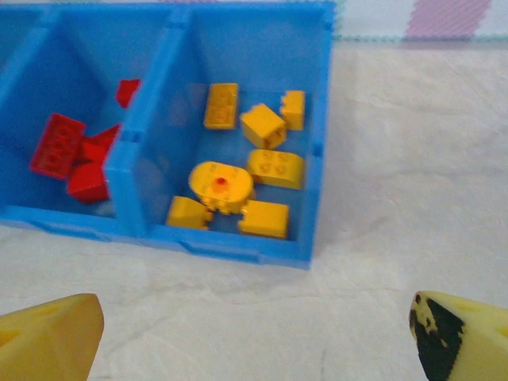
How wide is the yellow brick at (263, 126), so I know how far to open the claw? Tell me briefly. 0.051 m or so.
